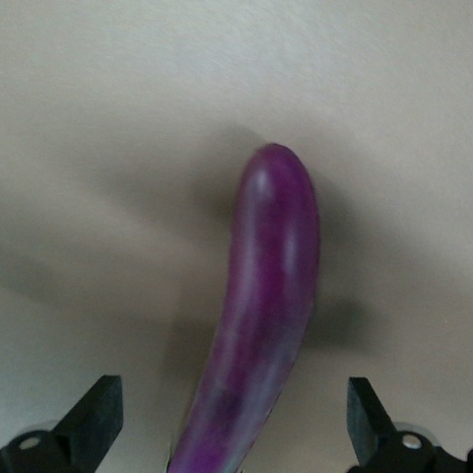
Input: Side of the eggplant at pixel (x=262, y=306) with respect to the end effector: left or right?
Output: right
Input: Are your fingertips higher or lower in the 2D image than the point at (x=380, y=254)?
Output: lower
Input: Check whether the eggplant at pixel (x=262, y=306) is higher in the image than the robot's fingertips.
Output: yes
